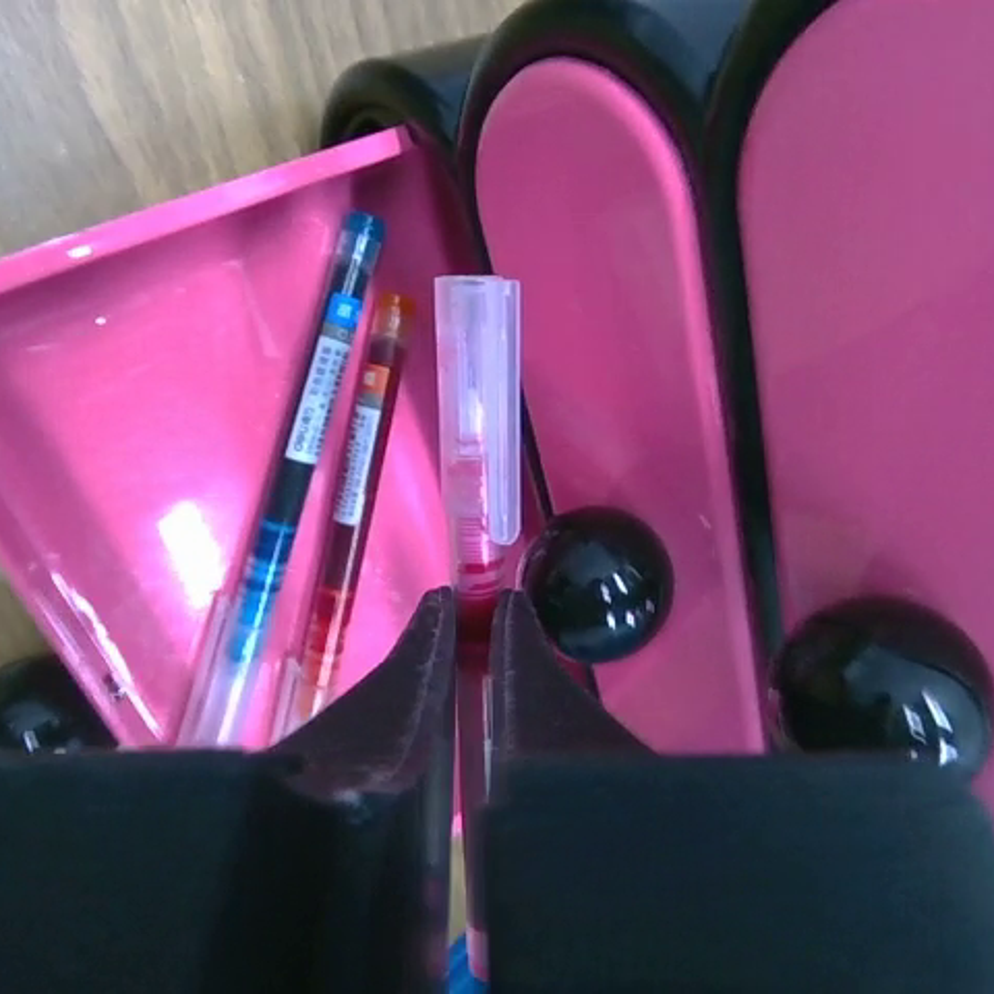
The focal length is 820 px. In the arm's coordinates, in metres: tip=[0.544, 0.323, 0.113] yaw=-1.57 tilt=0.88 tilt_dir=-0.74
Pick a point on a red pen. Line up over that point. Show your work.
Red pen: pixel (311, 674)
Going straight down, the gripper lands at: (305, 524)
Offset right in the image ≈ 0.000 m
Offset up in the image ≈ -0.042 m
Image right, in the arm's axes = (cos(yaw), sin(yaw)) = (cos(-1.57), sin(-1.57)) = (0.001, -1.000)
Image up, in the arm's axes = (-sin(yaw), cos(yaw)) = (1.000, 0.001)
Move = offset right × image right + offset up × image up = 0.000 × (0.001, -1.000) + (-0.042) × (1.000, 0.001) = (-0.042, 0.000) m
Target = tip + move = (0.544, 0.323) + (-0.042, 0.000) = (0.502, 0.323) m
Distance to move = √((-0.042)² + 0.000²) = 0.042 m
Lined up already (within 0.02 m)? 0.042 ≥ 0.02, so no
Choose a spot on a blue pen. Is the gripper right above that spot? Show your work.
Blue pen: pixel (214, 713)
Going straight down, the gripper lands at: (305, 524)
Offset right in the image ≈ -0.024 m
Offset up in the image ≈ -0.049 m
Image right, in the arm's axes = (cos(yaw), sin(yaw)) = (cos(-1.57), sin(-1.57)) = (0.001, -1.000)
Image up, in the arm's axes = (-sin(yaw), cos(yaw)) = (1.000, 0.001)
Move = offset right × image right + offset up × image up = -0.024 × (0.001, -1.000) + (-0.049) × (1.000, 0.001) = (-0.049, 0.024) m
Target = tip + move = (0.544, 0.323) + (-0.049, 0.024) = (0.495, 0.347) m
Distance to move = √((-0.049)² + 0.024²) = 0.055 m
Lined up (within 0.02 m)? 0.055 ≥ 0.02, so no
